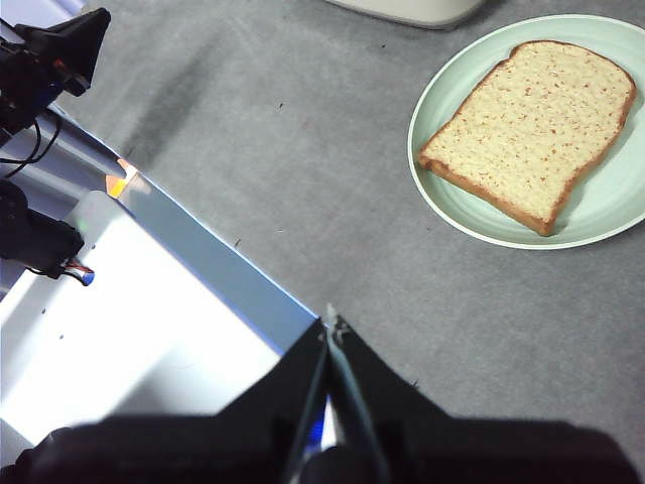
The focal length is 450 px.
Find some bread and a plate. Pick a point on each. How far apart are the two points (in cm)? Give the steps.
Bread: at (545, 115), depth ≈ 34.2 cm
Plate: at (606, 206), depth ≈ 32.3 cm
Difference in the image plane ≈ 7.7 cm
Depth difference = 34.2 − 32.3 = 1.9 cm
Distance = √(difference in the image plane² + depth difference²) = √(7.7² + 1.9²) = 7.9 cm
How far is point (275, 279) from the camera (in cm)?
41.5
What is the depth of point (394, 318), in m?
0.360
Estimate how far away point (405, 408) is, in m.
0.082
